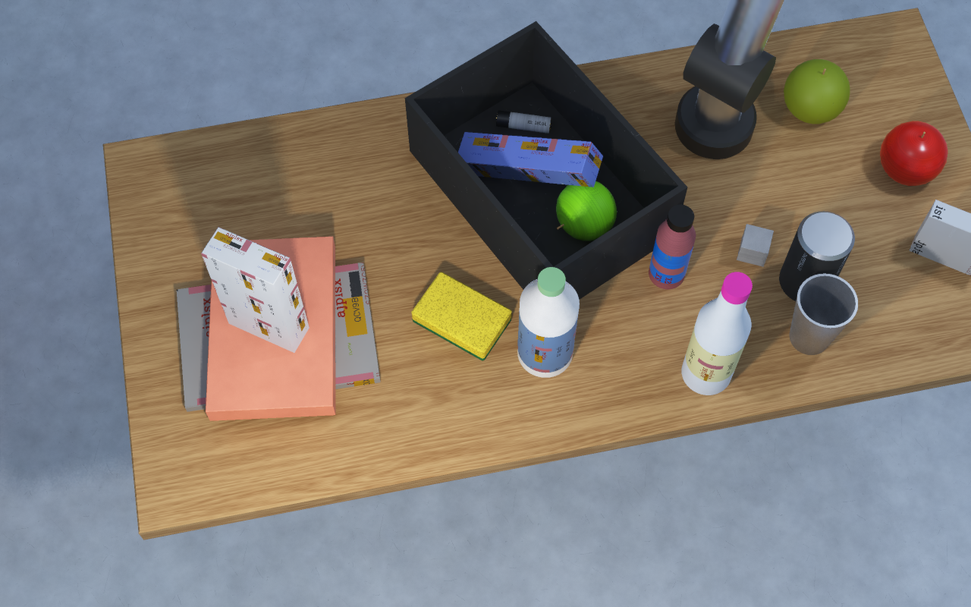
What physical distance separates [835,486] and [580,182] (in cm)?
96.5

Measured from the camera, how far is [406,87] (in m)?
2.723

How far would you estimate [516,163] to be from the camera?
5.507ft

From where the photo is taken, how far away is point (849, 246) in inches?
62.25

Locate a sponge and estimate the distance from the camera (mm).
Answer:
(461, 316), 1650 mm

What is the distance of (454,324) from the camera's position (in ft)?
5.398

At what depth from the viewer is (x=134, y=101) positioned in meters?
2.710

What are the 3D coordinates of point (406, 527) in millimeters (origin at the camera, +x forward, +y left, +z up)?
(2324, 134, -380)

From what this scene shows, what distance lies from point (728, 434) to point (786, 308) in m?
0.752

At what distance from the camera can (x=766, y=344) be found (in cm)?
166.1

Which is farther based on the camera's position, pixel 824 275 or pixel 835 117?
pixel 835 117

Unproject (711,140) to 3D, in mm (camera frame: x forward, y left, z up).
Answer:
(1748, -289, 207)

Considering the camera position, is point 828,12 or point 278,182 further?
point 828,12

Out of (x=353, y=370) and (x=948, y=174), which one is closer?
(x=353, y=370)

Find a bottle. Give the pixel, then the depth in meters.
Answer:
(673, 248), 1.603 meters

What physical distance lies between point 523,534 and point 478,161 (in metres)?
0.838

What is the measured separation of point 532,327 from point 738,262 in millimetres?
328

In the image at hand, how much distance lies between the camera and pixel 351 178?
176.5 centimetres

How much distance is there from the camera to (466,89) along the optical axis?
1737mm
